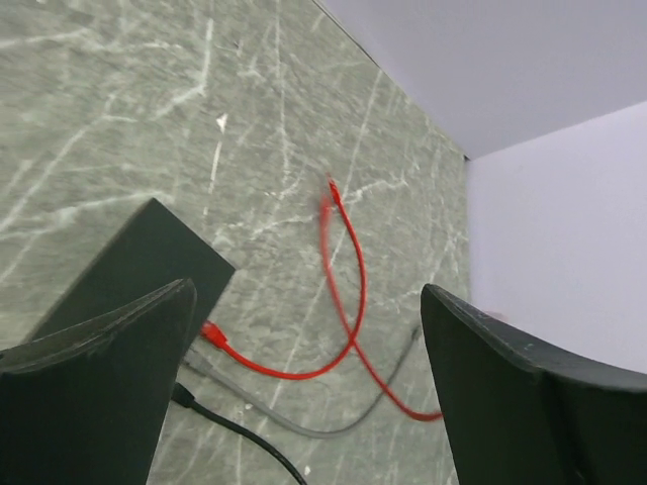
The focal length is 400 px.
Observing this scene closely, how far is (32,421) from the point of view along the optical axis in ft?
0.225

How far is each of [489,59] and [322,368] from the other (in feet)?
1.946

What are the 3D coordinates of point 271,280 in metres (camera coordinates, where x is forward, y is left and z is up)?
(0.435, 0.056, -0.039)

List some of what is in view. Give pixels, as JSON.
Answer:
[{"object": "red cable", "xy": [362, 303]}, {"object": "grey cable", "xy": [325, 434]}]

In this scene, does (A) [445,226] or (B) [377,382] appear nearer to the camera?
(B) [377,382]

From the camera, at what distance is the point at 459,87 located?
74.9 centimetres

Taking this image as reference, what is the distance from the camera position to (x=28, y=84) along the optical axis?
0.300m

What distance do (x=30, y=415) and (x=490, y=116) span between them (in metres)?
0.891

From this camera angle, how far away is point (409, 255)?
0.656 m

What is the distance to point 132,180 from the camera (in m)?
0.344

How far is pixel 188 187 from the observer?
0.383 metres

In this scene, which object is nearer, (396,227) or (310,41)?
(310,41)

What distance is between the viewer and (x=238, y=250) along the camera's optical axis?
0.411 metres

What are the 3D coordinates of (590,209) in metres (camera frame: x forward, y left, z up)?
(0.734, -0.504, 0.067)

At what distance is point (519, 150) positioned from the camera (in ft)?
2.851

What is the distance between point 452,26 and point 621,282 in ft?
1.691

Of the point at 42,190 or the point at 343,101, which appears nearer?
the point at 42,190

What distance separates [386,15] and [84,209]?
0.551 meters
